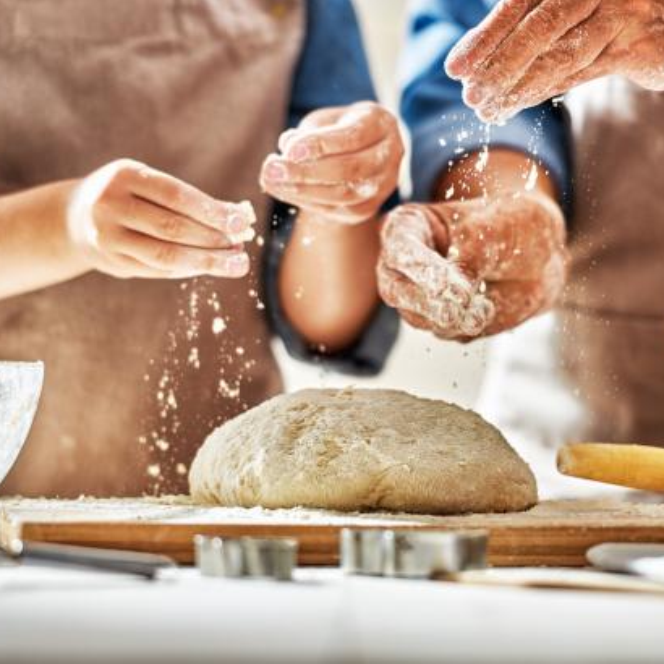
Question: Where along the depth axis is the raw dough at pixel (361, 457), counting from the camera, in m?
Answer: Around 1.22 m.

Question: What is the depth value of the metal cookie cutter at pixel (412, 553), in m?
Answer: Around 1.04 m.

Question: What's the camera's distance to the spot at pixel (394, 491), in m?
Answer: Around 1.22 m.

